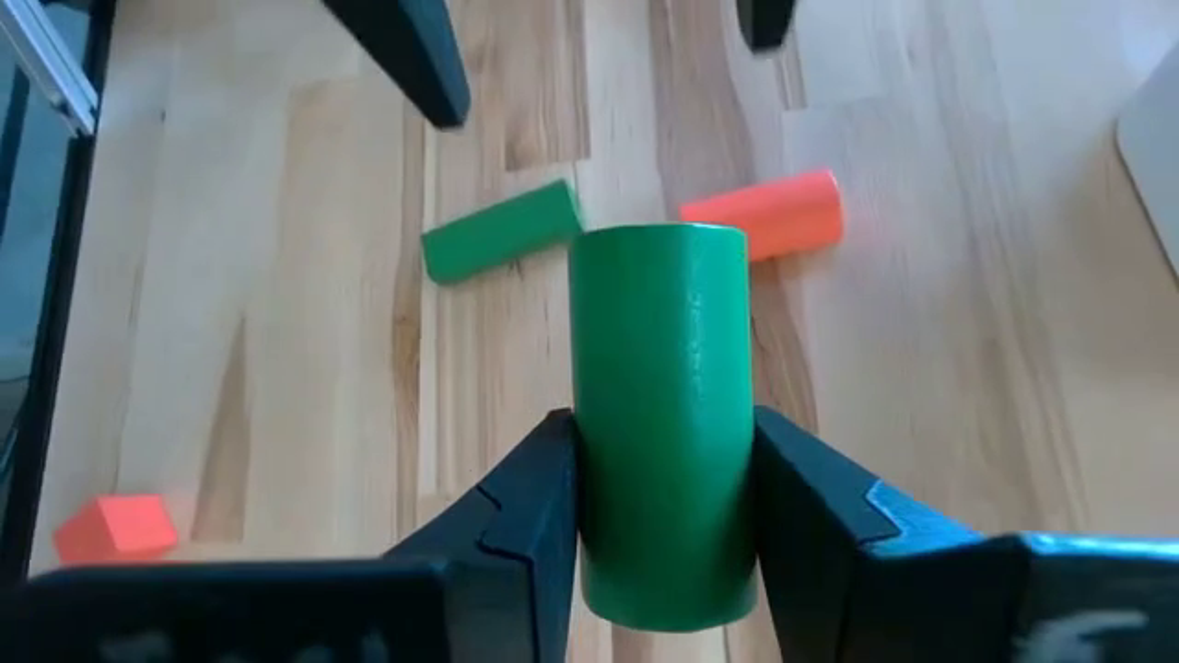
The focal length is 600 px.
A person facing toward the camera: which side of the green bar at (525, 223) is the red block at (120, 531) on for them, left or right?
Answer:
Right
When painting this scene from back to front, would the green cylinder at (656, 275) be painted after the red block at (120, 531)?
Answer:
Yes
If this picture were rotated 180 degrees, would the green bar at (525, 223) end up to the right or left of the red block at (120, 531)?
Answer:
Left
